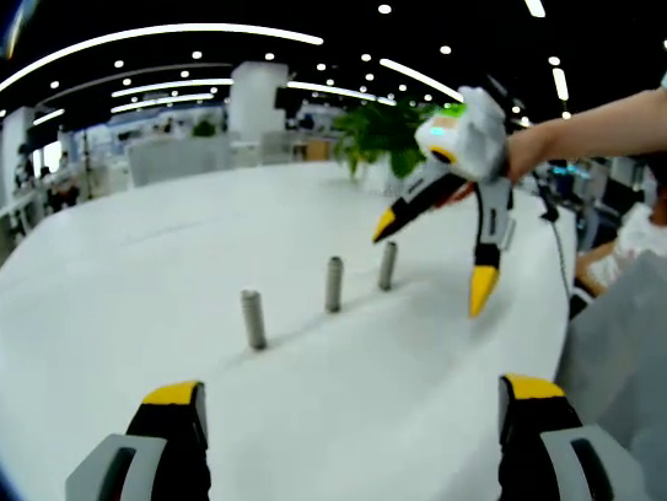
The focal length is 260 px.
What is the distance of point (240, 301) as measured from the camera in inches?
10.29

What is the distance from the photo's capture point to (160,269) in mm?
303

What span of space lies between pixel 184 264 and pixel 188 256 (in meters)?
0.024

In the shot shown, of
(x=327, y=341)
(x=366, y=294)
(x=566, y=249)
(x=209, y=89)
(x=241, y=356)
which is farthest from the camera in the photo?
(x=209, y=89)

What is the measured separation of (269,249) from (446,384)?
292 mm

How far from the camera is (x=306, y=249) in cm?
37.8

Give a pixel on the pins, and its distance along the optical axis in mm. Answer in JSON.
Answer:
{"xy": [334, 283], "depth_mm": 241}

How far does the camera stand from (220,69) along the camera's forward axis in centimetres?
416.6

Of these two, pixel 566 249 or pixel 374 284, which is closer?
pixel 374 284

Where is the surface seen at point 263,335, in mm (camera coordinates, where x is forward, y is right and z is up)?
(201, -58, -69)

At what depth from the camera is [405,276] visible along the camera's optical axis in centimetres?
32.7

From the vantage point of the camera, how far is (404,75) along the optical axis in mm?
4583

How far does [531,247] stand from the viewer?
461mm

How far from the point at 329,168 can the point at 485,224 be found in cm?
96.2

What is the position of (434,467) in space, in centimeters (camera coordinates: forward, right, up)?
(11.3, 6.2, -13.6)

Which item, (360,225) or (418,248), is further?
(360,225)

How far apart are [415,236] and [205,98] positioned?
6082 mm

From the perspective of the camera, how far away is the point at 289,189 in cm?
70.6
